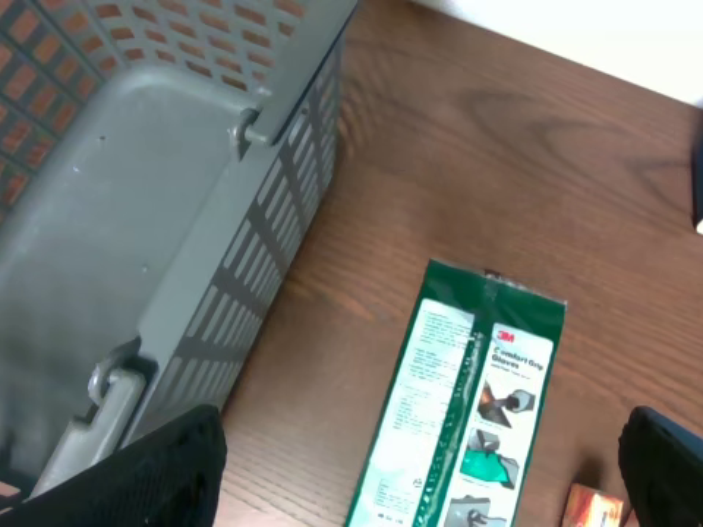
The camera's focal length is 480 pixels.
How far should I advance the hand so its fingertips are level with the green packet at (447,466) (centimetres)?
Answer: Around 21.6 centimetres to go.
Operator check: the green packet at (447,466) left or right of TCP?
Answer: Right.
